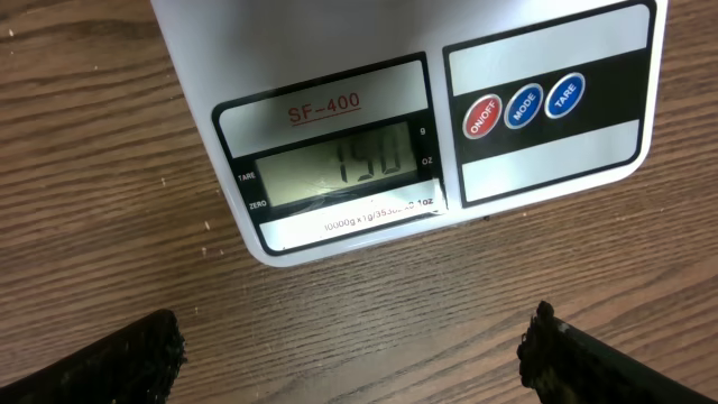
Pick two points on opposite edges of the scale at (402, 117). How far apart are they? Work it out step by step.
Physical size ≈ 15.5 cm
Edge pixels: (200, 133), (651, 133)
Size in pixels = 651 - 200 = 451 px
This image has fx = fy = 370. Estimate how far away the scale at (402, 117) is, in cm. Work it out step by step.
Depth = focal length · physical size / size in pixels = 370 · 15.5 / 451 = 12.7 cm
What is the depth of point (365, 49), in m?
0.108
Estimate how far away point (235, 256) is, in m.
0.147
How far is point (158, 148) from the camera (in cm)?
13.2
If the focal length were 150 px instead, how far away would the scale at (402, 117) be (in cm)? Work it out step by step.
Depth = focal length · physical size / size in pixels = 150 · 15.5 / 451 = 5.2 cm
